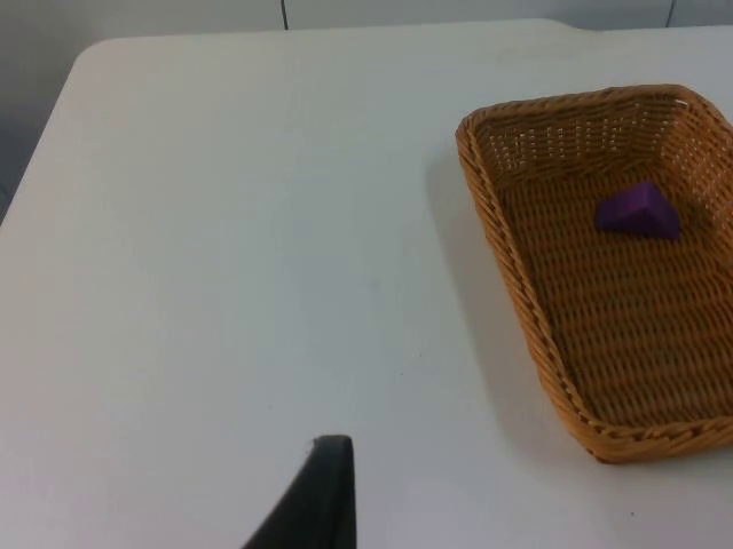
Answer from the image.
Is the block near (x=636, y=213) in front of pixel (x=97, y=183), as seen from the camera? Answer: Yes
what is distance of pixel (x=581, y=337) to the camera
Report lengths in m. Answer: The estimated depth of pixel (x=581, y=337) from the camera is 0.473 metres.
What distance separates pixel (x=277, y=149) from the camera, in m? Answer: Along the camera's viewing axis, pixel (x=277, y=149) is 0.632 metres out.
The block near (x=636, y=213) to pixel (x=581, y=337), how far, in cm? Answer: A straight line from the block near (x=636, y=213) to pixel (x=581, y=337) would be 10.9 centimetres long.
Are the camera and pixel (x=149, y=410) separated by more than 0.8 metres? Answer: No
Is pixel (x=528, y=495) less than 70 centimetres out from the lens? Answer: Yes
